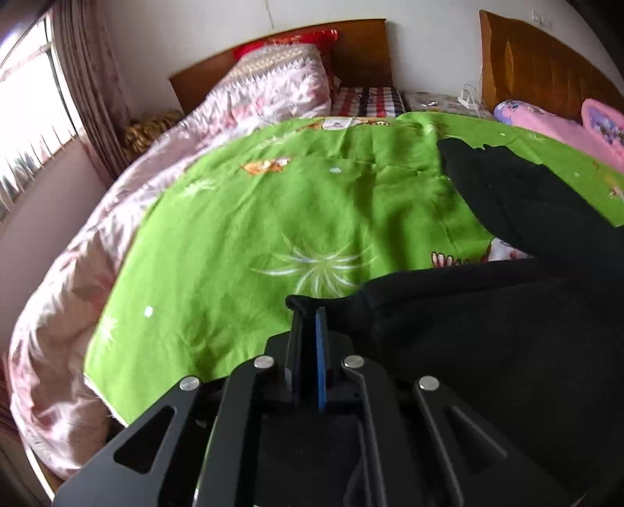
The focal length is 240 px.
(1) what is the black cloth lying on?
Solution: It's lying on the green bedding with the white starburst print.
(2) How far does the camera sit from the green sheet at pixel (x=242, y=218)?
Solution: 18.0 cm or so.
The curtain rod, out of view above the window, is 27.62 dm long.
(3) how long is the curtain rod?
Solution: 27.62 dm
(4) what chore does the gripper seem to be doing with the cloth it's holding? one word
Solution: Folding
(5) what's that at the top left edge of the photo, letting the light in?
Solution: It's a window with a curtain beside it.
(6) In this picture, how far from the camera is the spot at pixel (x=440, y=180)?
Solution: About 18.1 cm.
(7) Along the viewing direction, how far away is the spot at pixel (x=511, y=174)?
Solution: Roughly 14.9 cm from the viewpoint.
